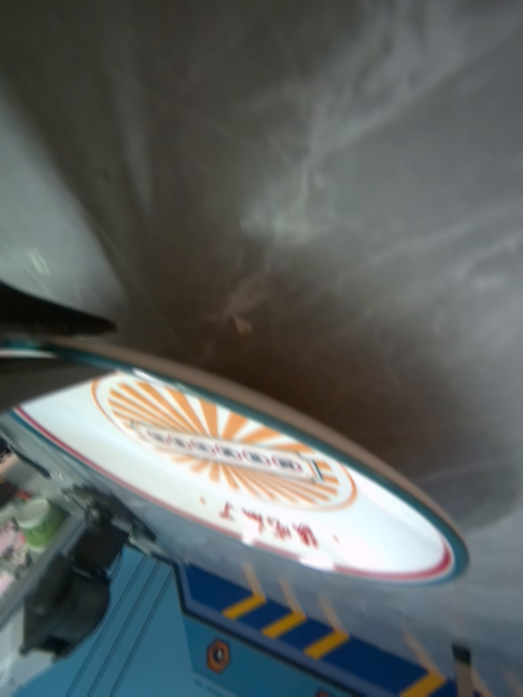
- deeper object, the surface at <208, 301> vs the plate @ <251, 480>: the plate @ <251, 480>
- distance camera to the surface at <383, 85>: 47 mm
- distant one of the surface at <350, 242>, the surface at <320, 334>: the surface at <320, 334>
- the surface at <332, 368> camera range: 95 mm
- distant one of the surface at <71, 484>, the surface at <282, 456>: the surface at <71, 484>
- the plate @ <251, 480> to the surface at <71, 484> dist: 402 mm
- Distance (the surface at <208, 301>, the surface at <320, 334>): 35 mm
